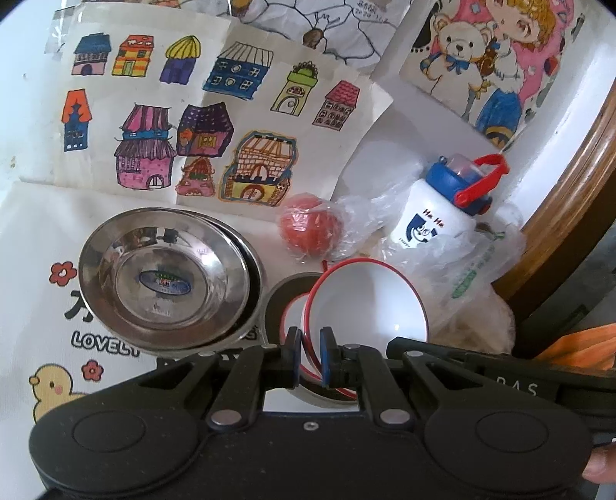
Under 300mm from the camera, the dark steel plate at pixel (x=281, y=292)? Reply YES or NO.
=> YES.
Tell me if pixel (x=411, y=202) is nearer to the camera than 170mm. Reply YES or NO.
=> NO.
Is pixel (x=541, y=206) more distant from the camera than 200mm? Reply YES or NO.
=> YES.
